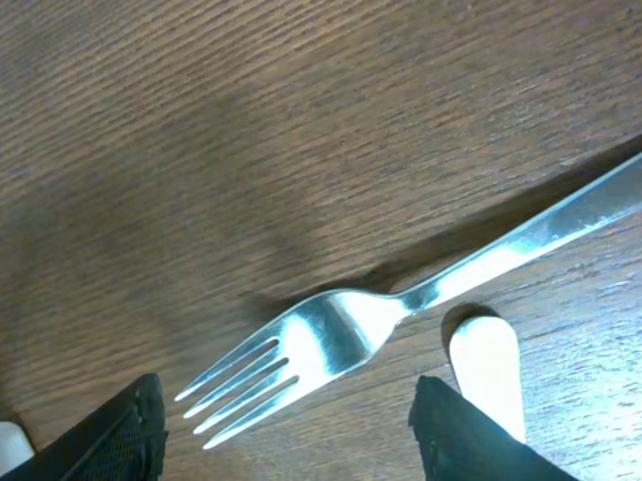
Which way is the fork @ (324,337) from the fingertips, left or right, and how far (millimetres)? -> Right by 12 mm.
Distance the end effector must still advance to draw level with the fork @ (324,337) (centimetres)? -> Roughly 3.8 cm.
